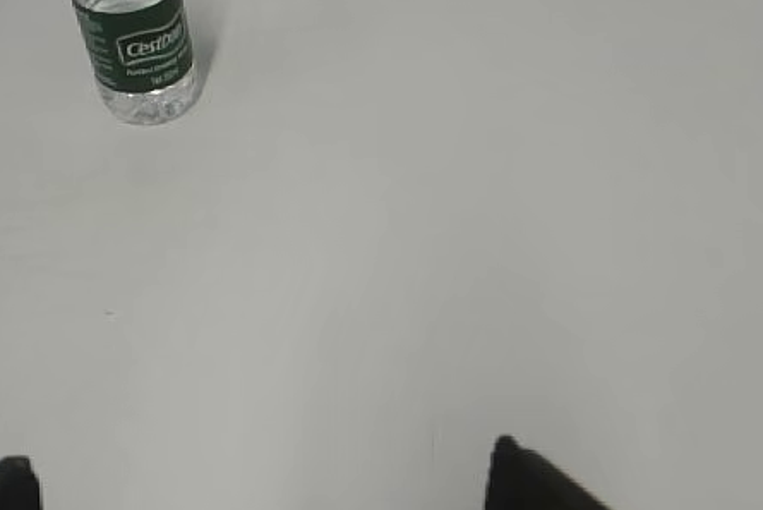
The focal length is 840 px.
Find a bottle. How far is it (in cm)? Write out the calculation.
Location: (131, 33)
Opposite edges: (83, 38), (186, 10)
Span in pixels = sqrt((186 - 83)**2 + (38 - 10)**2) = 107 px
Physical span ~ 5.9 cm
Depth = focal length * physical span / span in pixels = 840 * 5.9 / 107 = 46.3 cm
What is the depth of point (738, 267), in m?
0.409
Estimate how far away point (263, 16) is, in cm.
54.8
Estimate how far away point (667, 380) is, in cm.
37.6
